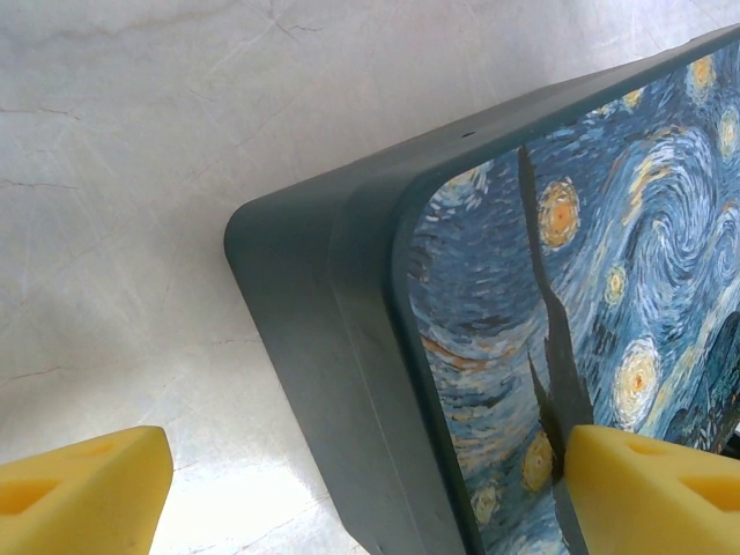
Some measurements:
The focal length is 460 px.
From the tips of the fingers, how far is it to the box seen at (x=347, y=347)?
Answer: 2.7 centimeters
